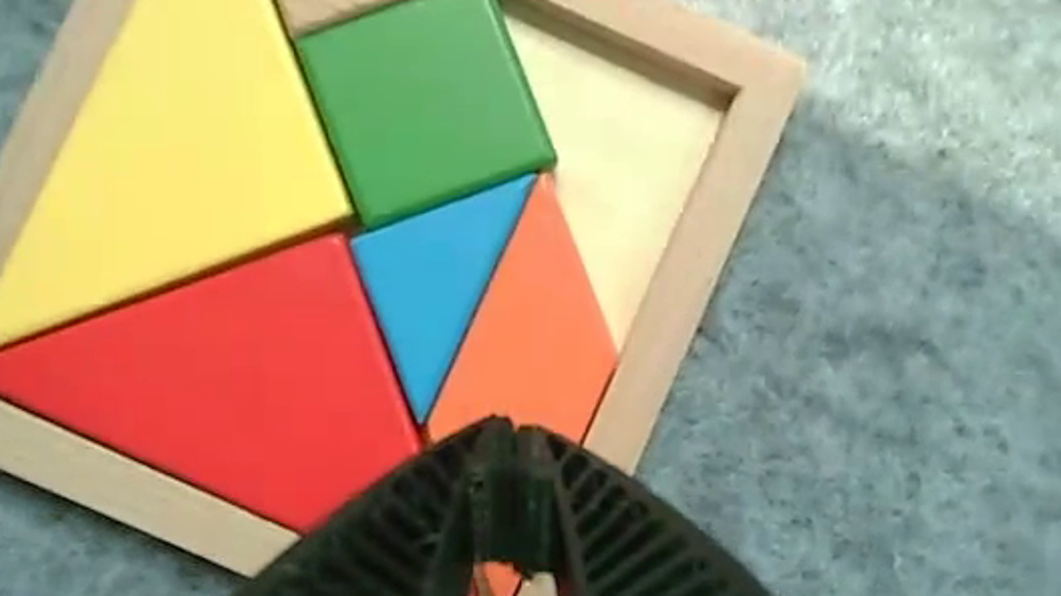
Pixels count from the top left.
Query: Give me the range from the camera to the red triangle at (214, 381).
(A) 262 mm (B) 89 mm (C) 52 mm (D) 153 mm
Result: D
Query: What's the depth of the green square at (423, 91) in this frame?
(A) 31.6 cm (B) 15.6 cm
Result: B
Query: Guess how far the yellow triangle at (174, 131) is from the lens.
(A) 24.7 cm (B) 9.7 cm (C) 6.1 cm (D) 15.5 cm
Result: D
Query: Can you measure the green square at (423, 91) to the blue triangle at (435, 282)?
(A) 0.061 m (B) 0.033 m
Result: B
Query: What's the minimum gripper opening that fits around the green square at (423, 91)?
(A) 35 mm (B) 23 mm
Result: A
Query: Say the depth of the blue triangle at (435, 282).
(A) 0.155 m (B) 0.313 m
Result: A
